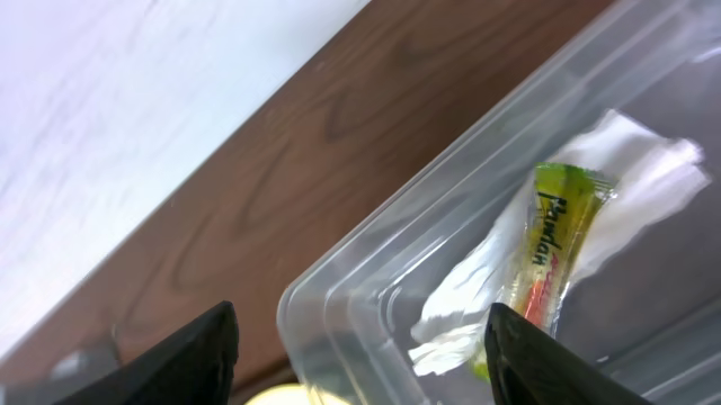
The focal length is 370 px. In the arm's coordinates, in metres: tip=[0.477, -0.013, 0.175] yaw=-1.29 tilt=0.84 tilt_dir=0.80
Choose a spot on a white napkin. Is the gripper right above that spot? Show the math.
White napkin: pixel (651, 162)
Going straight down, the gripper lands at: (486, 316)
Offset right in the image: about 0.100 m
Offset up in the image: about 0.085 m
Image right, in the arm's axes = (cos(yaw), sin(yaw)) = (cos(-1.29), sin(-1.29)) = (0.277, -0.961)
Image up, in the arm's axes = (-sin(yaw), cos(yaw)) = (0.961, 0.277)
Move = offset right * image right + offset up * image up = 0.100 * (0.277, -0.961) + 0.085 * (0.961, 0.277) = (0.109, -0.073) m
Goal = tip + move = (0.477, -0.013) + (0.109, -0.073) = (0.586, -0.086) m
Length of the move = sqrt(0.109^2 + (-0.073)^2) = 0.131 m
Lined up (within 0.02 m)? 0.131 >= 0.02, so no
